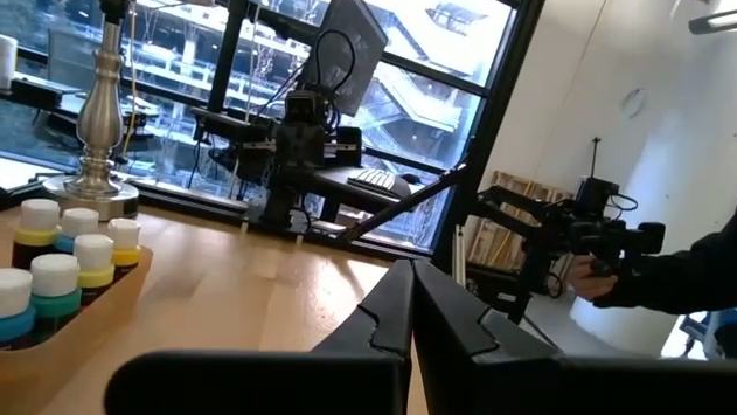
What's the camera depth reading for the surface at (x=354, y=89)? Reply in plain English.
Estimated at 59.7 inches.
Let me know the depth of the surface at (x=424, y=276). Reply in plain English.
The camera is 3.6 inches from the surface at (x=424, y=276).
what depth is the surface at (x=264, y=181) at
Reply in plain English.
Its depth is about 28.7 inches.
